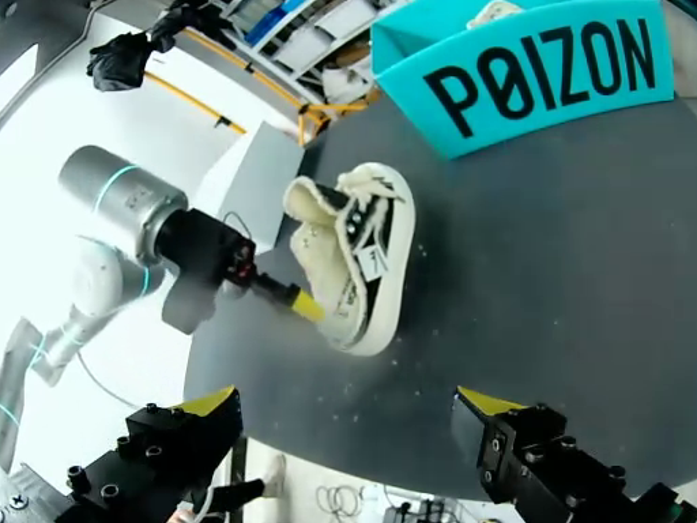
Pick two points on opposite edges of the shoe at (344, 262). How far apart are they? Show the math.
Actual size ~ 12.5 cm
Endpoints: (303, 268), (409, 253)
Apparent size = sqrt((409 - 303)**2 + (268 - 253)**2) = 107 px
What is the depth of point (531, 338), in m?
0.214
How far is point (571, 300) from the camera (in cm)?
19.8
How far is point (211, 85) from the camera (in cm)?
160.3
